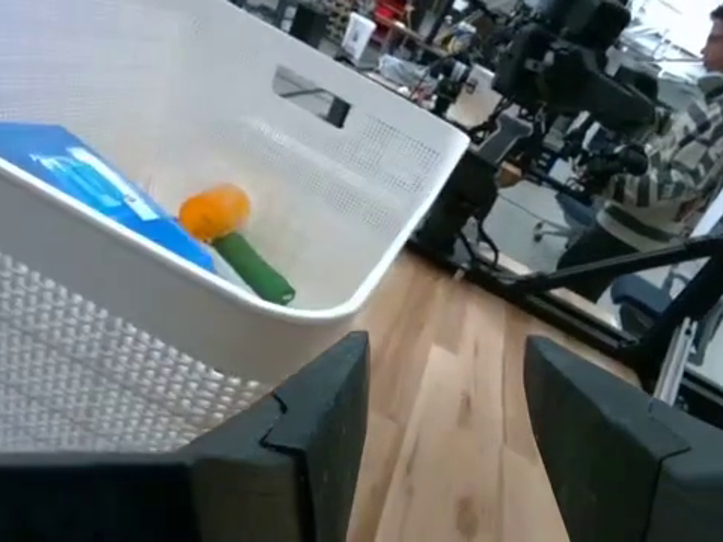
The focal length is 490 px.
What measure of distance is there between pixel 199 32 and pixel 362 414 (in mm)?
473

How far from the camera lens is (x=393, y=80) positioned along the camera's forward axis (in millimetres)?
1848

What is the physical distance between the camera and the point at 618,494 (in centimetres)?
6.5

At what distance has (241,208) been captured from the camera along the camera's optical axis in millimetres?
493

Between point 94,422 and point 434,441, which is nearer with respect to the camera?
point 94,422

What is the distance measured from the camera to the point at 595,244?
197.7 centimetres

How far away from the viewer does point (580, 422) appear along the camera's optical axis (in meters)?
0.08

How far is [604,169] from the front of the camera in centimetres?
163.4

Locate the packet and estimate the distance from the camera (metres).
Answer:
(76, 173), 0.275 metres

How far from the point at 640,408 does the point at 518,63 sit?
1.534 feet

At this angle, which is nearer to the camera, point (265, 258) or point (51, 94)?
point (51, 94)

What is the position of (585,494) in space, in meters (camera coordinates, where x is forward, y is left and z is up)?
(0.075, -0.036, -0.036)

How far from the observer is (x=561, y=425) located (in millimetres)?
83

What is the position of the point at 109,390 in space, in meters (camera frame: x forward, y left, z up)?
(0.148, 0.072, -0.035)

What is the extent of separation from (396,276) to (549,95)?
292 millimetres

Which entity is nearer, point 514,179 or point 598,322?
point 598,322

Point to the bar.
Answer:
(253, 271)

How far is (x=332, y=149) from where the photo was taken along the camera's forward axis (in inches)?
18.37

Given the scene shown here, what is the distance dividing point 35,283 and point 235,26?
395mm
